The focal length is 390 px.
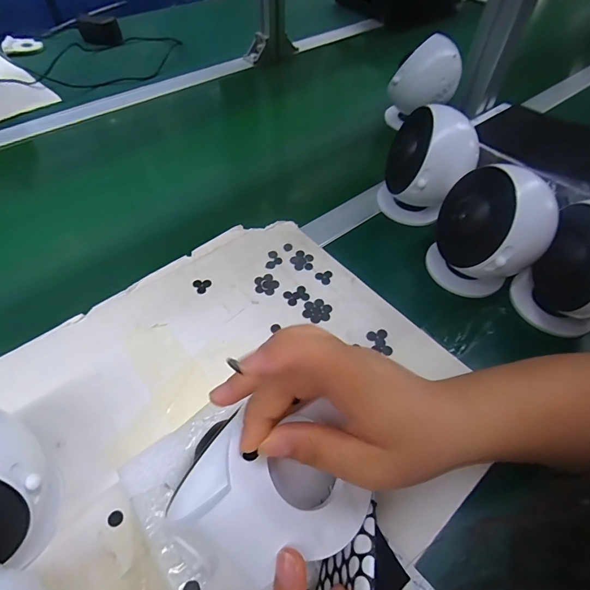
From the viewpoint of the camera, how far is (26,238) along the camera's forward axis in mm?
1068

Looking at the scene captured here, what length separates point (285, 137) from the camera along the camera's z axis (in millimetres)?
892

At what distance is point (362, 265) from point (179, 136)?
911mm

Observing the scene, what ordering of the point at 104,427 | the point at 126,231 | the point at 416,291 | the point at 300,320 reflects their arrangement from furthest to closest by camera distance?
the point at 126,231, the point at 416,291, the point at 300,320, the point at 104,427

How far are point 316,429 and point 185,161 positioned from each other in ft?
4.04

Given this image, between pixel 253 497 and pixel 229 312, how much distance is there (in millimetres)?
235

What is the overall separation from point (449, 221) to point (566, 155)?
1.056 ft

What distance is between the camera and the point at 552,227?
35.4 centimetres

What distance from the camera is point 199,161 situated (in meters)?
1.27

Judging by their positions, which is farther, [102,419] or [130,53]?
[130,53]

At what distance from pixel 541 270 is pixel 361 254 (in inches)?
9.19

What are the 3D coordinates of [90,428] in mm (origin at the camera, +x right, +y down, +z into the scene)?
(-171, 112, 322)

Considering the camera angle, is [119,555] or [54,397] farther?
[54,397]

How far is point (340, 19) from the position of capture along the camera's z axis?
1.03m

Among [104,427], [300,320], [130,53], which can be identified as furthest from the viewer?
[130,53]

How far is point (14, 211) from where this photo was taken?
102.0 centimetres

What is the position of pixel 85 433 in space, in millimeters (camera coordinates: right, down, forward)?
(-173, 115, 318)

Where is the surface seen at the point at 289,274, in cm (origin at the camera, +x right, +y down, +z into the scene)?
(-0.6, -2.3, 42.7)

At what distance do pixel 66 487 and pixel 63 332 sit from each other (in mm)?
143

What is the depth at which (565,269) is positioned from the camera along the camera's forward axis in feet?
1.19

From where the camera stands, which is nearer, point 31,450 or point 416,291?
point 31,450

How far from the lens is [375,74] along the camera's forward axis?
3.596 feet

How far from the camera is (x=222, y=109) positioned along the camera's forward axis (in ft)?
4.05
